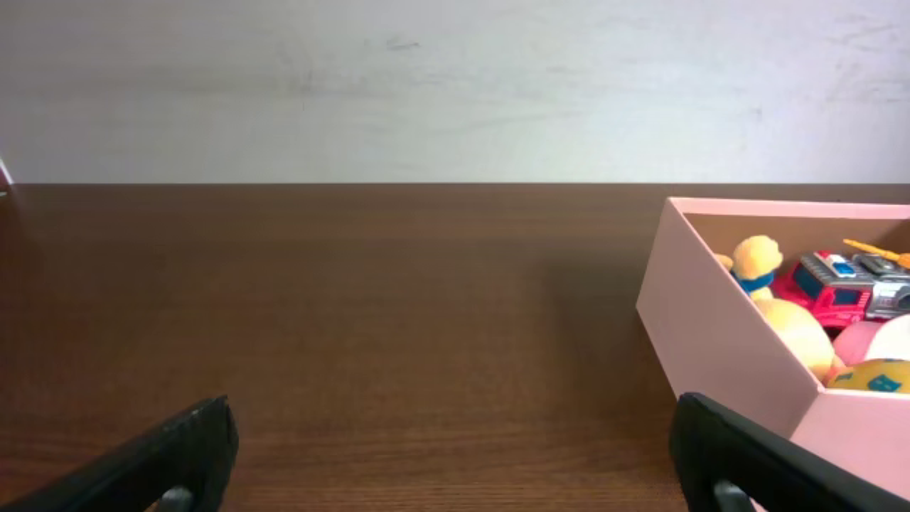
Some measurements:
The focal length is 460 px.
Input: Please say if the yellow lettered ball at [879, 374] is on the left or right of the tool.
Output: Right.
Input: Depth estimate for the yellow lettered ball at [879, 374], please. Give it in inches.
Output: 9.8 inches.
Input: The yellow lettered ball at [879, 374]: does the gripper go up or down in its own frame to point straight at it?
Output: Down.
